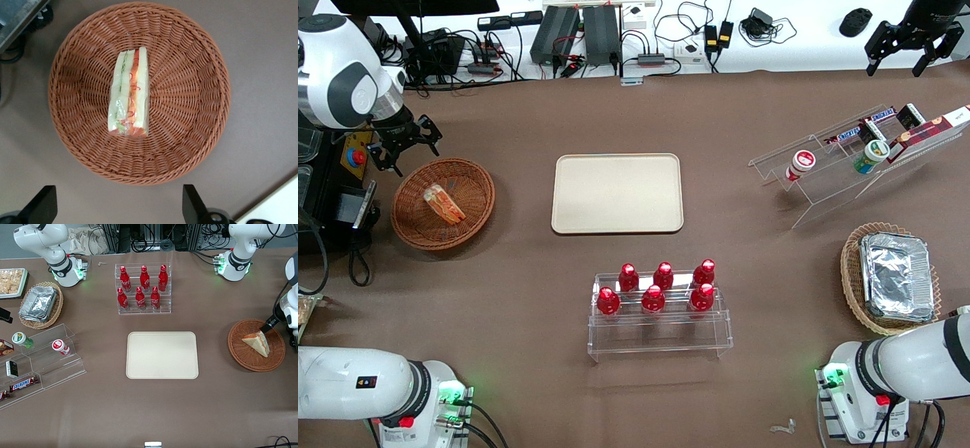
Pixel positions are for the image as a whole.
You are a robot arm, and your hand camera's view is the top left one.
- distance from camera to the soft sandwich near (x=129, y=92), in cm?
- 29.8cm.
- distance from camera to the basket near (x=197, y=49), in cm?
- 34.1cm.
- distance from camera to point (x=103, y=130), in cm?
- 40.4cm.
- distance from camera to point (x=31, y=223), in cm?
- 10.9cm.
